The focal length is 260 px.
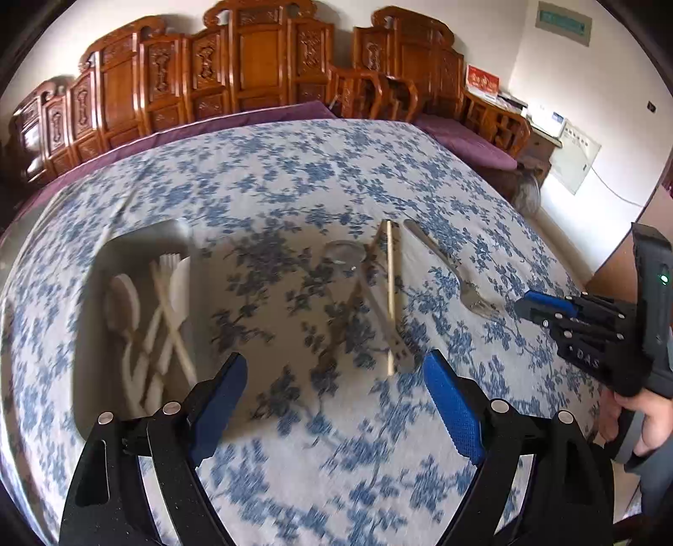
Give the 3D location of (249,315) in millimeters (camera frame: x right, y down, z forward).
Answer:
(-78, 27, 222)

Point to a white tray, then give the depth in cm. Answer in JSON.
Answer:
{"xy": [139, 248], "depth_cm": 21.4}

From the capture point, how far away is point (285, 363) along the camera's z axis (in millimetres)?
200

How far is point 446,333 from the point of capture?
22.9 cm

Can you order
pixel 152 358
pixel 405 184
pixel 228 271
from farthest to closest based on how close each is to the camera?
pixel 405 184 → pixel 228 271 → pixel 152 358

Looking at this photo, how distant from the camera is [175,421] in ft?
0.201

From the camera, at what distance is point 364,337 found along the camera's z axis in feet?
0.723

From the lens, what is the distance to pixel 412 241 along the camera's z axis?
0.989ft

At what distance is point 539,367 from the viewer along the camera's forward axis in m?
0.209

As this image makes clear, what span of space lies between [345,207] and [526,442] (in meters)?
0.317

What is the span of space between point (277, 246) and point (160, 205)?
217mm

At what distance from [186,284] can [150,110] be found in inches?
46.98

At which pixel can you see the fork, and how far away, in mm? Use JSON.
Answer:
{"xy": [445, 261], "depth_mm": 287}

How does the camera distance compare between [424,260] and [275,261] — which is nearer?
[275,261]

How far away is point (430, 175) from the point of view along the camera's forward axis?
1.380 ft

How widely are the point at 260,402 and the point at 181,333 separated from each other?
0.312 ft

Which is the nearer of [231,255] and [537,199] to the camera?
[231,255]

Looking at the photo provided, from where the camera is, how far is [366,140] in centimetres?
48.7

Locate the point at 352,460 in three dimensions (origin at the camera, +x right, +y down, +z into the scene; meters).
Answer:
(0.012, 0.127, 0.157)
